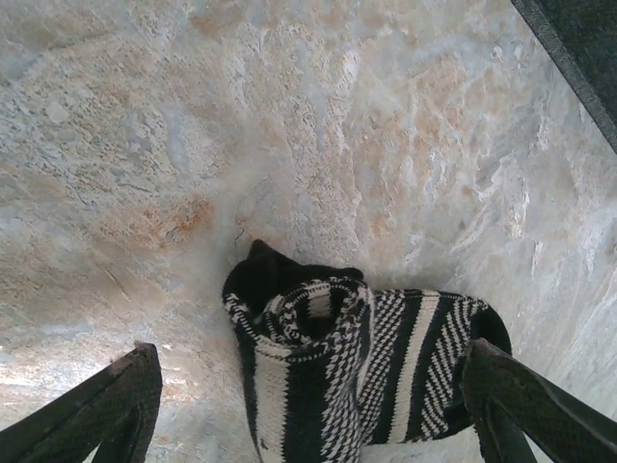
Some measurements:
The depth of the striped sock @ x=405, y=358 is seventeen centimetres.
Looking through the camera, the point at x=195, y=176 is about twelve centimetres away.
Measured from the camera, the point at x=433, y=379 is eighteen centimetres away.
The point at x=179, y=95 is at a depth of eleven centimetres.
From the point at x=153, y=156 to the striped sock @ x=405, y=358 it is fourteen centimetres.
Measured from the camera, the farther of the point at x=224, y=59 and the point at x=387, y=381 is the point at x=387, y=381.
The scene depth at the point at x=153, y=156 is eleven centimetres.
